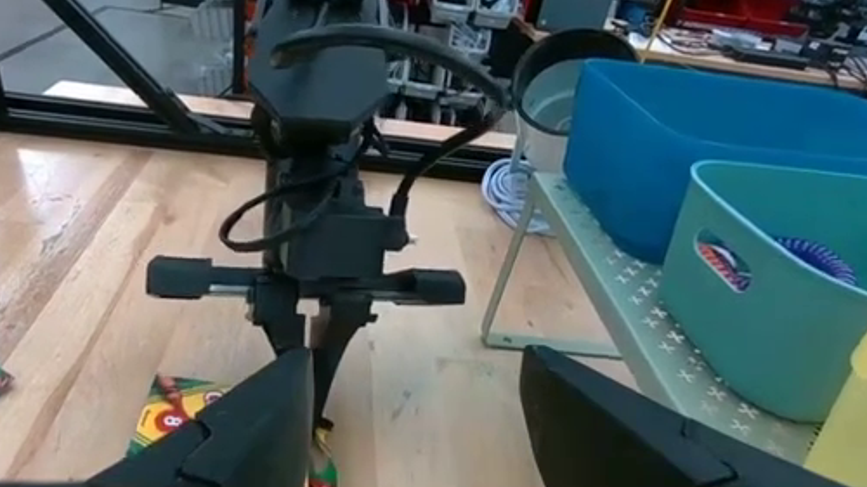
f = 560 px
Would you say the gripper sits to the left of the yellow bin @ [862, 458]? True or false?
True
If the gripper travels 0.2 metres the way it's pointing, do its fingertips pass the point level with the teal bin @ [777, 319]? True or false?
True
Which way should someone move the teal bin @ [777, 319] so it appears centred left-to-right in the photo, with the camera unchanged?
Left
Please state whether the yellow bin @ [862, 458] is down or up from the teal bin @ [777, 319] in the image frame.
Down
